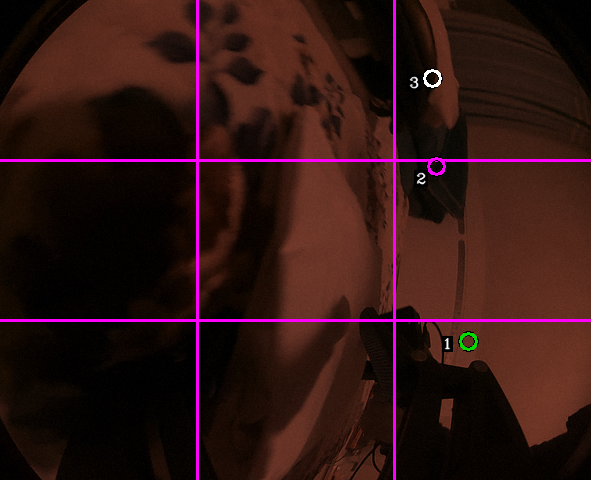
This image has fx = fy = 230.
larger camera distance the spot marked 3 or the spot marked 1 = The spot marked 1
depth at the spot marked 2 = 67.9 cm
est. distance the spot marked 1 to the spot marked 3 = 104.1 cm
